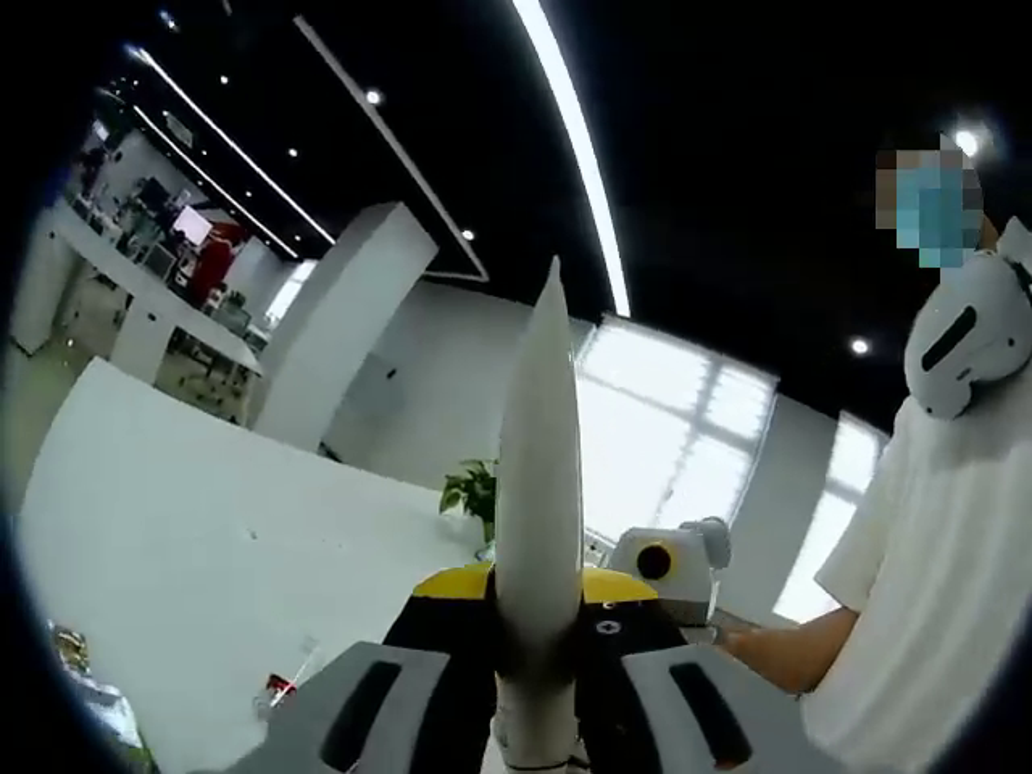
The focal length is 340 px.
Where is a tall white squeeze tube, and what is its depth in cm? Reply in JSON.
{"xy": [539, 532], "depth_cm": 8.2}
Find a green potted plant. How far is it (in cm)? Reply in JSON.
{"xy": [471, 491], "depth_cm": 120.6}
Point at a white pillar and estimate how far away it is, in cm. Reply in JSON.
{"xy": [360, 282], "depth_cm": 245.4}
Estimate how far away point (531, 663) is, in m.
0.07
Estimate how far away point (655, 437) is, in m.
2.59
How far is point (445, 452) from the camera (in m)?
3.01
